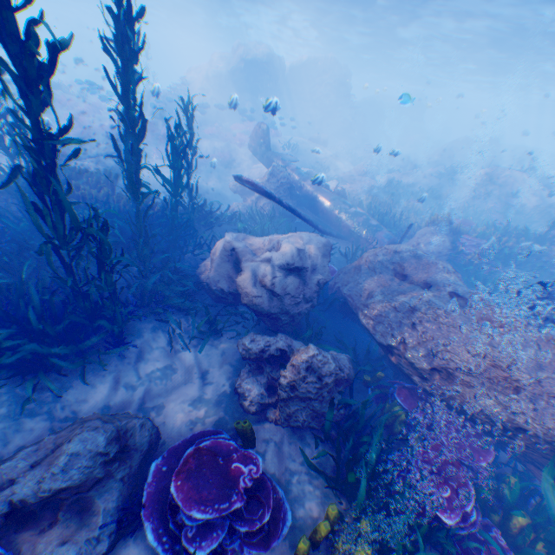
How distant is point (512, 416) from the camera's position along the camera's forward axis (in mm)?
4262

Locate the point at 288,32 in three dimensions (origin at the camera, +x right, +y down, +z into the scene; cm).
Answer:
(139, -3140, 3556)

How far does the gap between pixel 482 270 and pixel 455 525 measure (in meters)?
10.6

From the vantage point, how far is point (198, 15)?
36188mm

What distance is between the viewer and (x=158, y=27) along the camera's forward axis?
1957 inches

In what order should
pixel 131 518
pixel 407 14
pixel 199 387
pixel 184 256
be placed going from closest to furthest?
pixel 131 518 < pixel 199 387 < pixel 184 256 < pixel 407 14

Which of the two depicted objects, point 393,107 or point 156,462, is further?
point 393,107

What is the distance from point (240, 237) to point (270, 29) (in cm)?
4140

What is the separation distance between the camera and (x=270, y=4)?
2700 centimetres

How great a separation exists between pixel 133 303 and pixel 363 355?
5.58 m

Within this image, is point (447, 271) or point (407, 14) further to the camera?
point (407, 14)

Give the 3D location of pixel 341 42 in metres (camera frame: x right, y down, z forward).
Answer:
(8.02, -29.64, 34.94)

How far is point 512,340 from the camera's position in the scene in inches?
183

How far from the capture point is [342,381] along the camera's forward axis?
17.8 ft

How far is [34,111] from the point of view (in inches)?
142

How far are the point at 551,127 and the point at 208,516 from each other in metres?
113

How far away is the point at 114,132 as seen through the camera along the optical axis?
66.1 ft

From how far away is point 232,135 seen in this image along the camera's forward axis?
23406mm

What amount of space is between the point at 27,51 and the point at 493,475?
9.17 m

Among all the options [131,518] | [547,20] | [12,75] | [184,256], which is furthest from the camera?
[547,20]

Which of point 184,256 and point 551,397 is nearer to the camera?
point 551,397

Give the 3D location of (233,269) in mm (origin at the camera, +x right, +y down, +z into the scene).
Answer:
(-1075, -202, 6812)

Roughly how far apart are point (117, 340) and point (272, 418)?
3.42 meters
